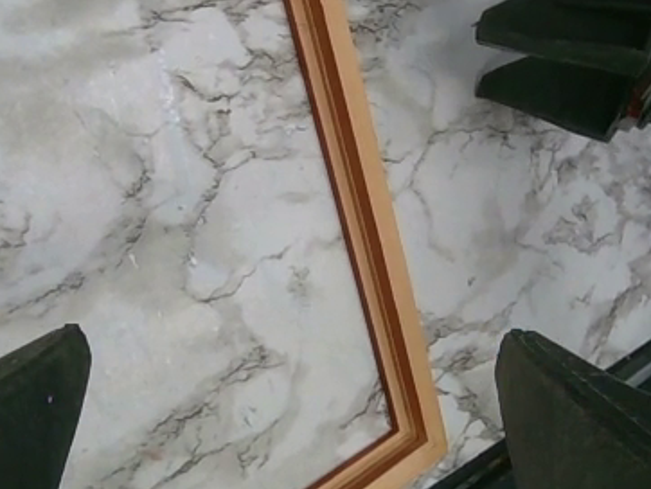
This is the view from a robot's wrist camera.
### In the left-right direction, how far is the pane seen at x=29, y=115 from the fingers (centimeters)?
left: 10.6 centimeters

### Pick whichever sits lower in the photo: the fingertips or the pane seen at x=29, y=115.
the fingertips

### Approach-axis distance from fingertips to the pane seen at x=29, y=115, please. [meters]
approximately 0.133 meters

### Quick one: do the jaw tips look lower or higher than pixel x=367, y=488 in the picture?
higher

